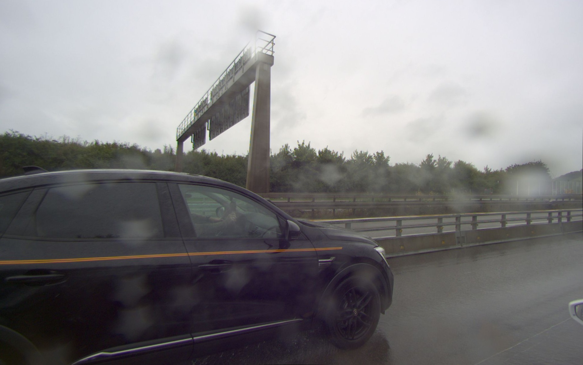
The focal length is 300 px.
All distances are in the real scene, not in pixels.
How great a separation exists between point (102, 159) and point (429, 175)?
51.6 meters

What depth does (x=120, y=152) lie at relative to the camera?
34296 millimetres

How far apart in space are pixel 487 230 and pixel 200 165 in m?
33.4

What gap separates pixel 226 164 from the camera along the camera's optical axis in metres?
38.4

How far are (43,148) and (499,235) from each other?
4014 cm

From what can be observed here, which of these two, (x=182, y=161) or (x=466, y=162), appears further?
(x=466, y=162)

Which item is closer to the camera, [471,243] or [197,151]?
[471,243]

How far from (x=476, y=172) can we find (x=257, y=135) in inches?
2607

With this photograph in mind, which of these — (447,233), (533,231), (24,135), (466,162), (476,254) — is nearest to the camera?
(447,233)

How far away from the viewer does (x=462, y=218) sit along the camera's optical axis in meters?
7.37

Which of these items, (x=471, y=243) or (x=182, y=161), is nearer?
(x=471, y=243)

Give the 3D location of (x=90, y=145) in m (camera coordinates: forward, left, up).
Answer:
(33.90, 23.09, 4.29)

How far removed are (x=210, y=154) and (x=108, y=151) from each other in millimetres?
11793

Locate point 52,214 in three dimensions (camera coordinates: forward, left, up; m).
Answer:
(1.83, 1.48, -0.18)

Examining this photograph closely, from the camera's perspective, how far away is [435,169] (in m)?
60.9

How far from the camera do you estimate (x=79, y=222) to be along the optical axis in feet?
7.99

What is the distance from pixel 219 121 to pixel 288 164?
74.1 feet

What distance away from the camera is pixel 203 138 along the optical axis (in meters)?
27.6

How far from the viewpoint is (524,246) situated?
383 inches

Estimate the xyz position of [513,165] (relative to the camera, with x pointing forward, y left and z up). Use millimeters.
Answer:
(79752, -58607, 4934)

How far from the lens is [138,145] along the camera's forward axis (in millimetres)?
34774

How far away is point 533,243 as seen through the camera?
31.4 feet

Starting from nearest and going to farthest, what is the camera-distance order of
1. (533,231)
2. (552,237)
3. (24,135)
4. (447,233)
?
(447,233)
(552,237)
(533,231)
(24,135)
